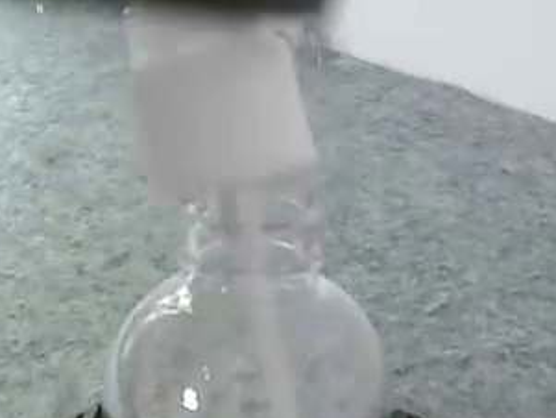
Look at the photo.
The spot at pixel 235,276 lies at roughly 12 cm from the camera.
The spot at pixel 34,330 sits 34 cm from the camera.
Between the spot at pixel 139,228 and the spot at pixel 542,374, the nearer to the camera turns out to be the spot at pixel 542,374.
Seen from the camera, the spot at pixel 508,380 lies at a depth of 34 cm.
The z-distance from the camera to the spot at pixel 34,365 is 33 cm.
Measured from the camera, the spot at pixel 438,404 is 33 cm away.
